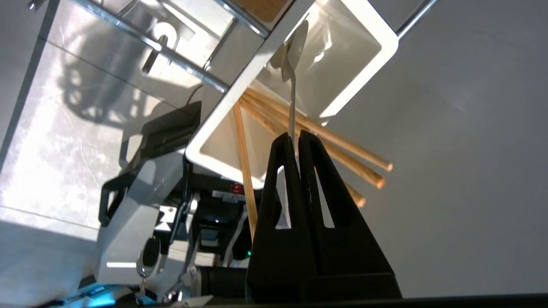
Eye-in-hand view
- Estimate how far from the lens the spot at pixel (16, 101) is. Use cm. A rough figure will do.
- Depth: 70 cm.
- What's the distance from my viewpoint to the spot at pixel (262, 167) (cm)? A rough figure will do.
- Roughly 25 cm from the viewpoint.
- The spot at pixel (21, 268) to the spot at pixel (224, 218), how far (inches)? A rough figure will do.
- ~37 in
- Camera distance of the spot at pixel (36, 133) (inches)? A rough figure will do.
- Depth: 30 in.
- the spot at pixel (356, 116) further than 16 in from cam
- No
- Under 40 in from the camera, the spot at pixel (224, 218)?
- Yes
